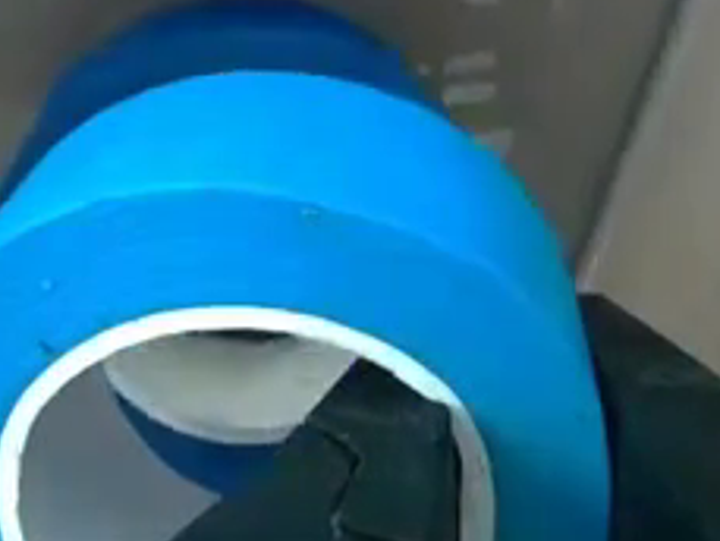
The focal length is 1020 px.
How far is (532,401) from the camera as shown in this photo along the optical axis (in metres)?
0.079

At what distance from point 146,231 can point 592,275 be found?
105mm

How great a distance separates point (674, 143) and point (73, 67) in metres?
0.093

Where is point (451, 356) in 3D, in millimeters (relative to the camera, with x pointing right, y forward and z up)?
(7, 79, -6)

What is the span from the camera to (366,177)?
0.083 m

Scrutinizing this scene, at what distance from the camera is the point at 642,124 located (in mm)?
159

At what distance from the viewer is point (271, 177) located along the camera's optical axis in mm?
80

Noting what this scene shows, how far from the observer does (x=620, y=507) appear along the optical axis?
0.075 meters

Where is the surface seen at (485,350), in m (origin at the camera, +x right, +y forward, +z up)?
(0.010, 0.079, -0.006)

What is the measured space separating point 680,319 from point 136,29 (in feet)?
0.335

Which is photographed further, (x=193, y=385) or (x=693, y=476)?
(x=193, y=385)

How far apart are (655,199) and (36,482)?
0.356 ft

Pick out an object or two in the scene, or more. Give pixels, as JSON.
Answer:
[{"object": "blue tape roll", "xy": [259, 338]}]

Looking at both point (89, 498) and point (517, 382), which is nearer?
point (517, 382)

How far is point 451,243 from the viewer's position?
0.078m

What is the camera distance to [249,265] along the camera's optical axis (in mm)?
80

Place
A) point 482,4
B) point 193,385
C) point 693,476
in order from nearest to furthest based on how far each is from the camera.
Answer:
point 693,476, point 193,385, point 482,4

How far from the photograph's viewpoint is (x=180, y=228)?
0.080 m
